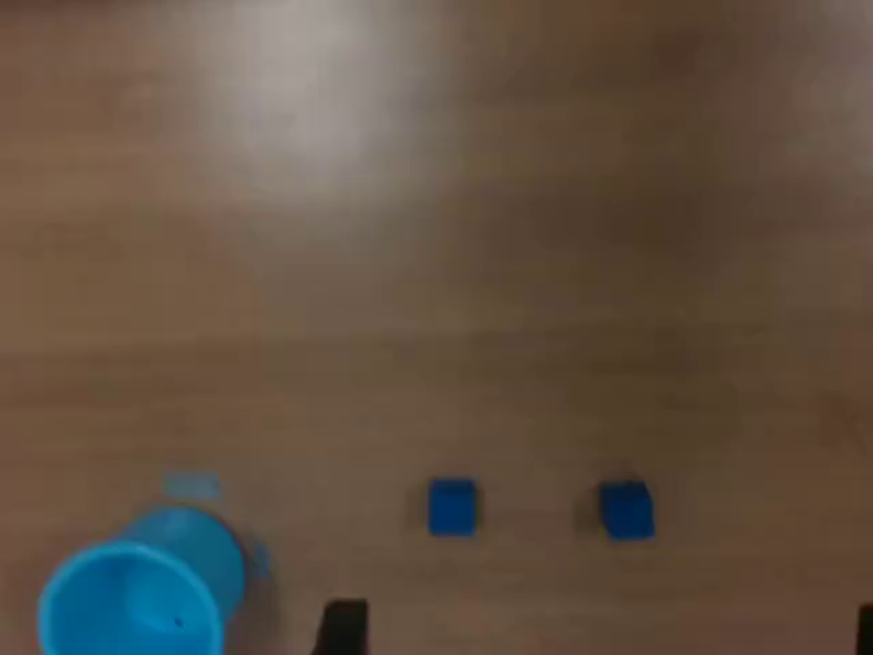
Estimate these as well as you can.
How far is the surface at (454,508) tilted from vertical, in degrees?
82°
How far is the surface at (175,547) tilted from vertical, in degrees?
8°
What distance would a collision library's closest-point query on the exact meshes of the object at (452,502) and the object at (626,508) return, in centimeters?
7 centimetres
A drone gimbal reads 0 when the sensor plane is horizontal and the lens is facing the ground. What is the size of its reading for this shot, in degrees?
11°
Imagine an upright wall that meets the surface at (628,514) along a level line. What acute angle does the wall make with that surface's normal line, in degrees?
9°
